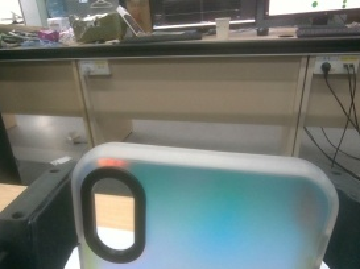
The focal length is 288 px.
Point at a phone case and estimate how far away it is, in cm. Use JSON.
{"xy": [207, 237], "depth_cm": 8.0}
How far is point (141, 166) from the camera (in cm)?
7.5
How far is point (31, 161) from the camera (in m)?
2.03
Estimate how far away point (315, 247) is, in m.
0.08
